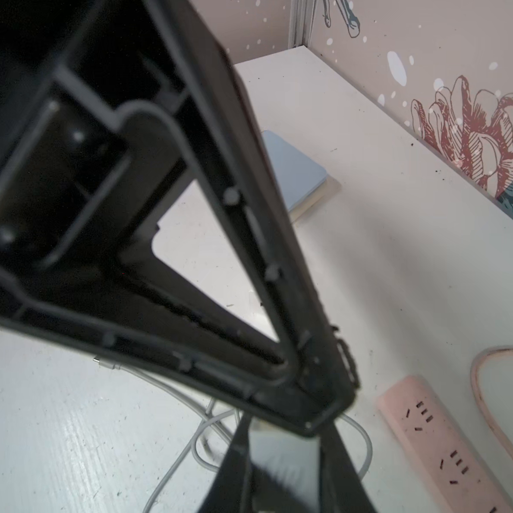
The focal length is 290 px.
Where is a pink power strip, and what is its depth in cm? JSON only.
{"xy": [467, 492], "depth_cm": 24.0}
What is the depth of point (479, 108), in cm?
46.6
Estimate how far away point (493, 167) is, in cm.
47.8
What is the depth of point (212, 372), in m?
0.062
